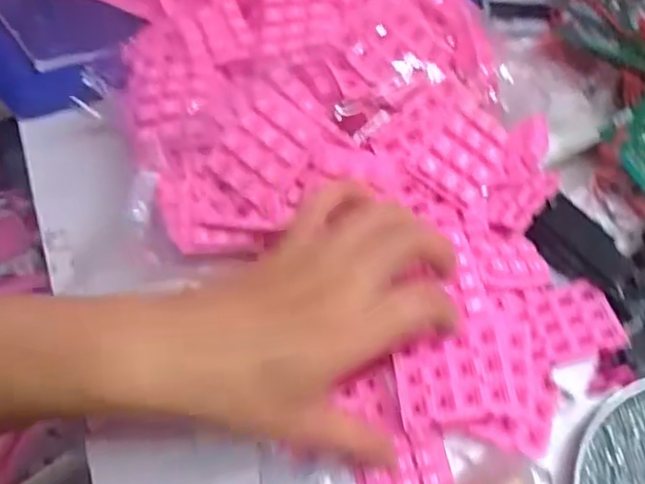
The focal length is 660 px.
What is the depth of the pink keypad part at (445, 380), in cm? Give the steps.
Edge pixels: (391, 361), (513, 361)
True size ≈ 6.4 cm
Size in pixels = 513 − 391 = 122 px
Distance from the camera = focal length × true size / size in pixels = 660 × 6.4 / 122 = 34.6 cm
